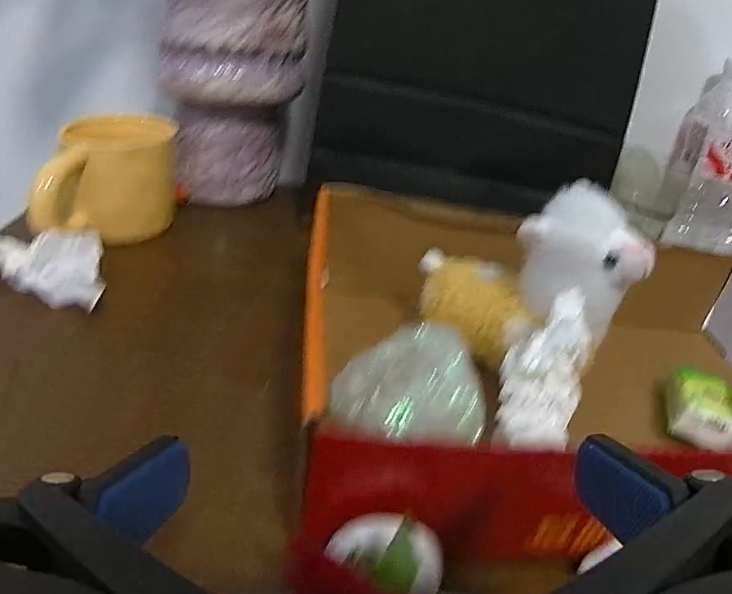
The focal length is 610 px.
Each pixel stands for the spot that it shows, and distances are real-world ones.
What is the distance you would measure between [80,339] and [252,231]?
0.193 m

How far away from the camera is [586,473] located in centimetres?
12.7

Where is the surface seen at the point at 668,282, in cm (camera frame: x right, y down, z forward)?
(22.9, -1.1, 42.2)

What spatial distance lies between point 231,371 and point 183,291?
92mm

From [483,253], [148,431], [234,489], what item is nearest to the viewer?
[234,489]

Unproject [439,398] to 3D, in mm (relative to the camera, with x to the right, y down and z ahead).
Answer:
(29, 40, 237)

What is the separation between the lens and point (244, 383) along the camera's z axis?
12.33 inches

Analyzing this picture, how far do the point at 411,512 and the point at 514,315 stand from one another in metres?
0.141

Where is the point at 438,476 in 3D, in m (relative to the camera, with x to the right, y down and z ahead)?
(0.023, 0.059, 0.192)

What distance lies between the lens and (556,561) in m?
0.226

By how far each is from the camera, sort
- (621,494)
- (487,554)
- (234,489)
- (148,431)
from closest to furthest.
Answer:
(621,494)
(487,554)
(234,489)
(148,431)

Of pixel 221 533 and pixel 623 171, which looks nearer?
pixel 221 533

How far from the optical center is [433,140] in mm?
482

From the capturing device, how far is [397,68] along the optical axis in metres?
0.458

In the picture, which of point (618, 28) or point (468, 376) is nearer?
point (468, 376)

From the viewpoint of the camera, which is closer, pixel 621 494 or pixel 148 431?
pixel 621 494

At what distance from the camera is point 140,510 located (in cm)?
11.2

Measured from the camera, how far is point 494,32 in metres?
0.441

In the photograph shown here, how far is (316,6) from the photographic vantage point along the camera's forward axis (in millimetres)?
516

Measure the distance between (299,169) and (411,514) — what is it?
449 millimetres

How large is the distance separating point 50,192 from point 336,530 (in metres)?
0.294

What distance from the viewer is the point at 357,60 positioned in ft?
1.492

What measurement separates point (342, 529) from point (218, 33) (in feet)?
1.259
